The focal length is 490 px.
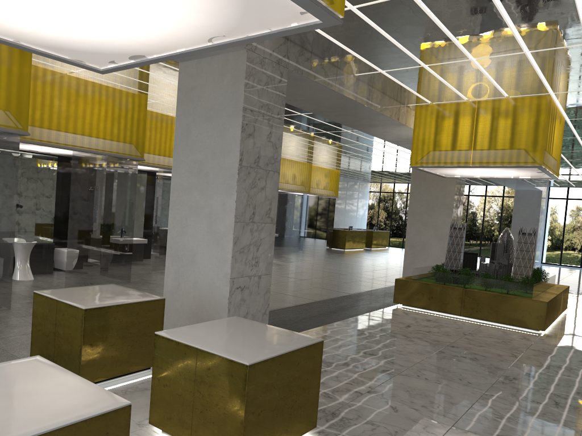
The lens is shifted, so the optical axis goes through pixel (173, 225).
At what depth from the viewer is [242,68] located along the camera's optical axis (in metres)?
8.44

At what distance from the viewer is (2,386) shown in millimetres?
3633

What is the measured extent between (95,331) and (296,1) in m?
4.74

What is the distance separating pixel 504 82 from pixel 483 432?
848cm

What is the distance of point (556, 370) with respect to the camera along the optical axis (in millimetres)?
9101

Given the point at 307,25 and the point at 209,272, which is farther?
the point at 209,272

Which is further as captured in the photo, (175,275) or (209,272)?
(175,275)

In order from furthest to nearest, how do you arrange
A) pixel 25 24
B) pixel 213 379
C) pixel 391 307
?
pixel 391 307 > pixel 213 379 > pixel 25 24

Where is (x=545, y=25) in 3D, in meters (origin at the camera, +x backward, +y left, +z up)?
(-7.81, -6.01, 3.22)

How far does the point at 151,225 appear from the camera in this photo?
22.0 meters

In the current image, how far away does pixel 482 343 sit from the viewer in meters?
10.8

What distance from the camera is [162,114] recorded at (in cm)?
1777

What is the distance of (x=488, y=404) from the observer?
7.12 metres

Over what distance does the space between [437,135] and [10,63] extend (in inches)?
444

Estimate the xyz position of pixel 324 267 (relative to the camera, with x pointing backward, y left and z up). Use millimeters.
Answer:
(-23609, -7347, -2061)

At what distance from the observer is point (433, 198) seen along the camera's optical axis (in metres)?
18.9

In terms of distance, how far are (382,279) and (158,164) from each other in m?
11.0

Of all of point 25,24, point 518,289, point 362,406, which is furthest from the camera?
point 518,289

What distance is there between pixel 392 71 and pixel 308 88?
1.95 m

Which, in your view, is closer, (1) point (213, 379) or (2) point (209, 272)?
(1) point (213, 379)

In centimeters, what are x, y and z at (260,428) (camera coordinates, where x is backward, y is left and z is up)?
(-483, -86, -202)

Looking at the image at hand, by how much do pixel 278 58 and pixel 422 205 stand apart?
42.7ft

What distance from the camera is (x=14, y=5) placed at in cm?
399
